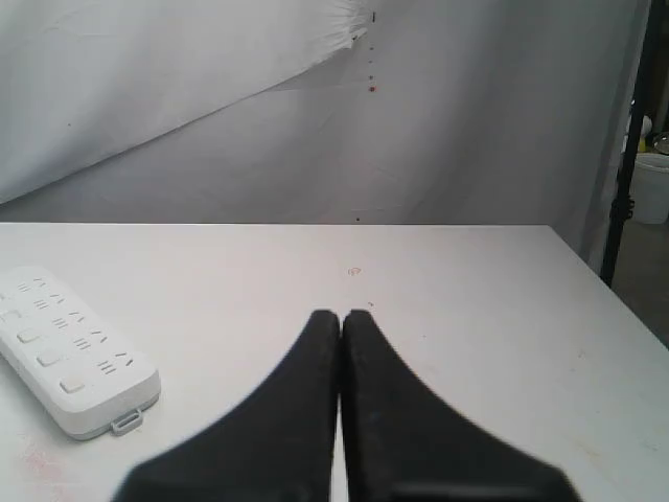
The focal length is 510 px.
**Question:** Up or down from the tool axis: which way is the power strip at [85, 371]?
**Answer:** Down.

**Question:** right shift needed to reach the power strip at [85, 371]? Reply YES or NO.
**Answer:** NO.

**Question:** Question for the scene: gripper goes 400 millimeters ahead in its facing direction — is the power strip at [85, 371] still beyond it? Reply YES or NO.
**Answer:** NO.

